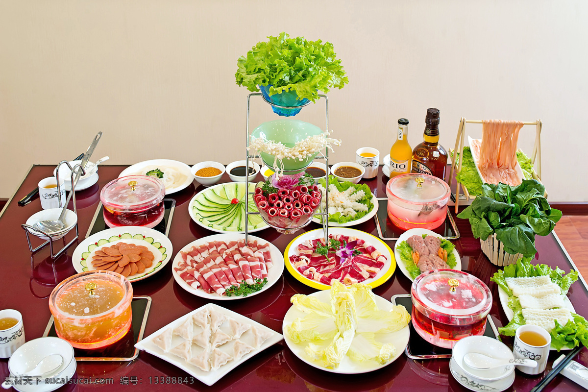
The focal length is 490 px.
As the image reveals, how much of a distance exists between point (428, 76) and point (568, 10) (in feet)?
3.96

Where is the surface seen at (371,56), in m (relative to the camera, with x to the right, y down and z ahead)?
(0.65, -1.17, 4.12)

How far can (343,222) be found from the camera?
2.52 meters

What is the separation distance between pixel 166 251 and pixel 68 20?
2679mm

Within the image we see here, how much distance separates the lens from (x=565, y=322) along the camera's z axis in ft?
5.91

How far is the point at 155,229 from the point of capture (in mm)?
2523

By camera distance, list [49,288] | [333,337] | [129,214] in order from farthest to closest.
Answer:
1. [129,214]
2. [49,288]
3. [333,337]

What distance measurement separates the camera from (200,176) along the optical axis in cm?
291

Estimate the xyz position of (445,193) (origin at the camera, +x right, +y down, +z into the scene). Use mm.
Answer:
(759, -11, 2455)

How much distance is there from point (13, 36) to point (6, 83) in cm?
42

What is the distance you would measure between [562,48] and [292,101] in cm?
322

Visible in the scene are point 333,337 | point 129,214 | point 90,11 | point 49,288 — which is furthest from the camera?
point 90,11

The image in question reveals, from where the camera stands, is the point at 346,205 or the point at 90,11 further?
the point at 90,11

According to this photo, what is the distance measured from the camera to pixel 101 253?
2260 mm

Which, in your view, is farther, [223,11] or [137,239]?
[223,11]

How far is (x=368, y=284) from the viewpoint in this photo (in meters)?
1.99

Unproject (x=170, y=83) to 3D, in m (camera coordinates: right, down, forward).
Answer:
(-1.06, -0.96, 4.21)

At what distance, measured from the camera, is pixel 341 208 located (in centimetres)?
260

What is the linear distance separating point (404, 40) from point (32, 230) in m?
3.16

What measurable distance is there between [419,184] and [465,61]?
6.99 feet

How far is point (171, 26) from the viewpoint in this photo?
4000mm

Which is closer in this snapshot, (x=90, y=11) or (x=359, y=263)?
(x=359, y=263)

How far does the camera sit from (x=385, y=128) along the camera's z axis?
4445 mm
